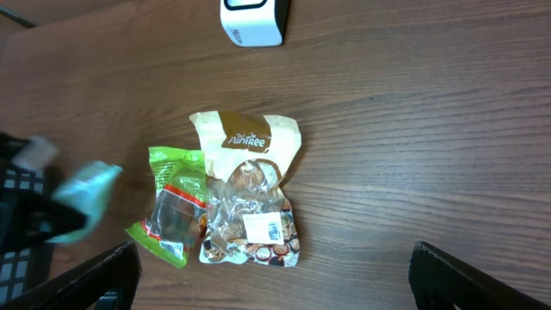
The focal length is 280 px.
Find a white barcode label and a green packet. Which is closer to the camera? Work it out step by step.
White barcode label: at (263, 224), depth ≈ 34.8 cm
Green packet: at (167, 232), depth ≈ 39.0 cm
Depths: 34.8 < 39.0
Closer to the camera: white barcode label
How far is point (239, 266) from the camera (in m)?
0.394
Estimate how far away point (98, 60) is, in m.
0.614
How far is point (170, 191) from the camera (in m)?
0.419
